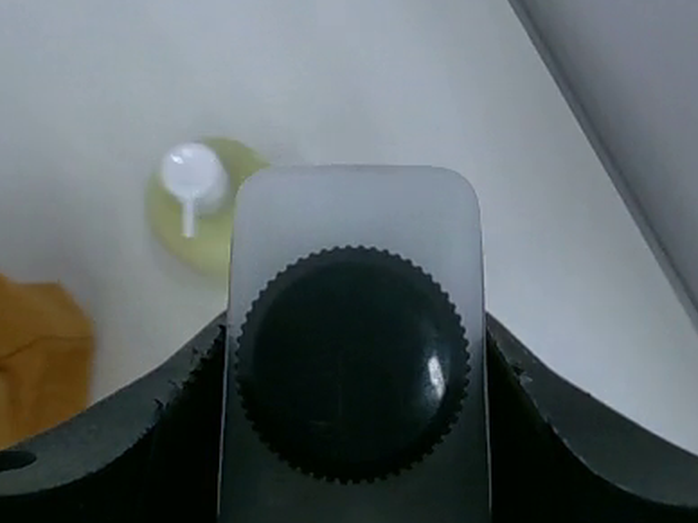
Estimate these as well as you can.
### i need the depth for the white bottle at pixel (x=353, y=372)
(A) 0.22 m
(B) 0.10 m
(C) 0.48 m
(B) 0.10 m

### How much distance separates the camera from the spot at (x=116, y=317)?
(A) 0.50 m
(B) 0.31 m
(A) 0.50 m

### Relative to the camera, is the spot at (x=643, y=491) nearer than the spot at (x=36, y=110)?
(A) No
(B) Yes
(B) Yes

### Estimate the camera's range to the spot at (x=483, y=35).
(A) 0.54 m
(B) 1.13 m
(A) 0.54 m

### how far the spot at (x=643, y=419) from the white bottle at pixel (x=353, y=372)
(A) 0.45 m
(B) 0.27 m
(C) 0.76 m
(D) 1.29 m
(A) 0.45 m

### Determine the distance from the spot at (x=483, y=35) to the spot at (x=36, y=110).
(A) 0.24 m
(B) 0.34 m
(B) 0.34 m

